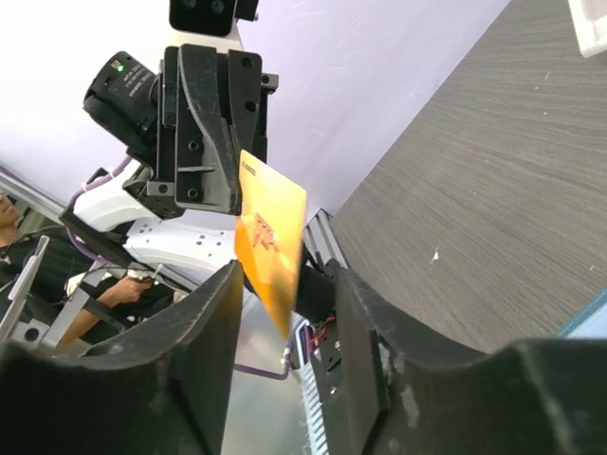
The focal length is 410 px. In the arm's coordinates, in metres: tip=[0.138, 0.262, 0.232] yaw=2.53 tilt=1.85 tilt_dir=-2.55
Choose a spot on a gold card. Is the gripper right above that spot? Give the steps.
Gold card: pixel (269, 225)
Going straight down, the gripper lands at: (285, 275)
Offset right in the image ≈ 0.007 m, after correcting for the viewing angle (in raw pixels, the point is left of the landing spot)
Offset up in the image ≈ 0.014 m
Image right, in the arm's axes = (cos(yaw), sin(yaw)) = (cos(2.53), sin(2.53)) = (-0.819, 0.574)
Image up, in the arm's axes = (-sin(yaw), cos(yaw)) = (-0.574, -0.819)
Move = offset right * image right + offset up * image up = 0.007 * (-0.819, 0.574) + 0.014 * (-0.574, -0.819) = (-0.014, -0.007) m
New position = tip + move = (0.138, 0.262) + (-0.014, -0.007) = (0.124, 0.255) m
Distance to move = sqrt((-0.014)^2 + (-0.007)^2) = 0.016 m
Lined up (within 0.02 m)? 0.016 < 0.02, so yes
